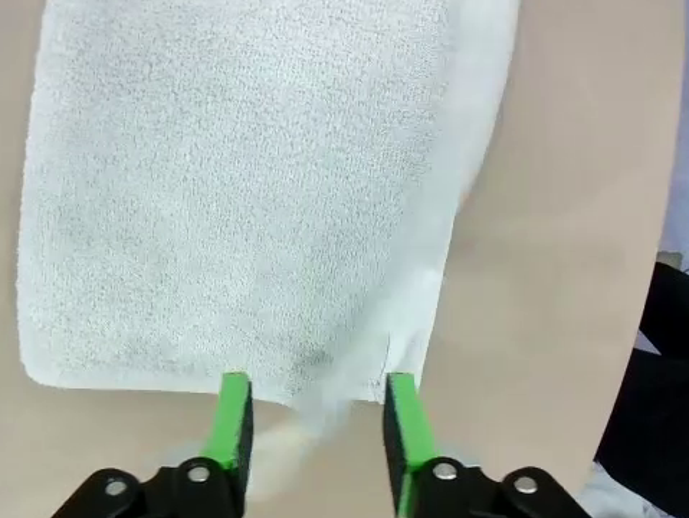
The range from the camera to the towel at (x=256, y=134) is 0.187 metres.
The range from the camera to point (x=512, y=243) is 0.210 metres.
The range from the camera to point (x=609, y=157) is 0.207 metres.
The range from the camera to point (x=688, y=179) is 1.185 metres.
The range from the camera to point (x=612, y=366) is 0.234 metres.
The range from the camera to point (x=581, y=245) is 0.215 metres.
